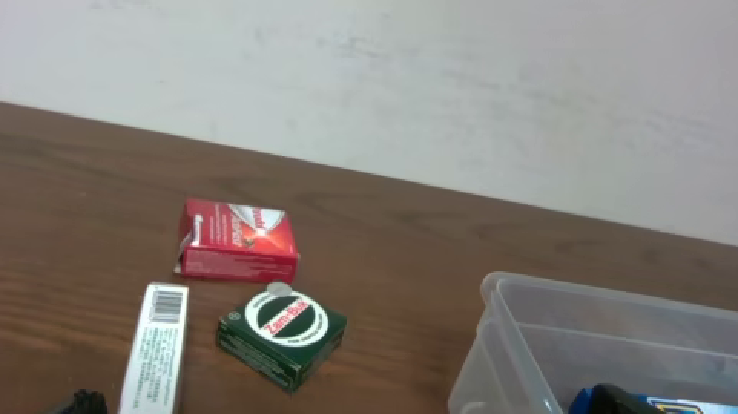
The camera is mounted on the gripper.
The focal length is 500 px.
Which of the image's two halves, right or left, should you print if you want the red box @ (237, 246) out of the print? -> Right
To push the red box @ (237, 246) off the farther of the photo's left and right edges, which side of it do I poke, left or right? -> Left
